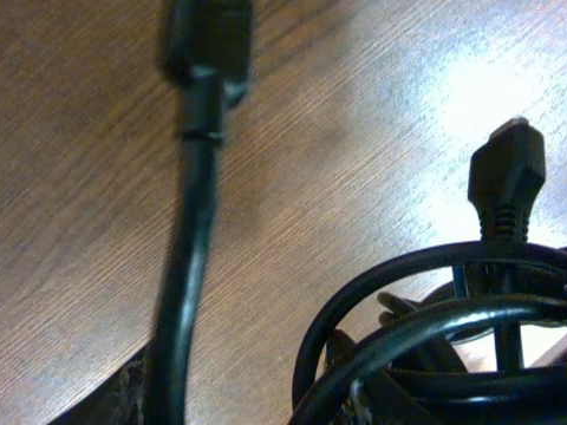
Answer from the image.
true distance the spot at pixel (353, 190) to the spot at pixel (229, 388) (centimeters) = 14.0
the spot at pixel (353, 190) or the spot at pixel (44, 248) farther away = spot at pixel (353, 190)
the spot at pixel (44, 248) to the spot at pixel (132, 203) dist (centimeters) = 4.7
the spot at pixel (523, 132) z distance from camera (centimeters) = 12.1
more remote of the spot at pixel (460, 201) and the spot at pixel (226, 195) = spot at pixel (460, 201)
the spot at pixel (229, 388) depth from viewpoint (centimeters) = 23.0
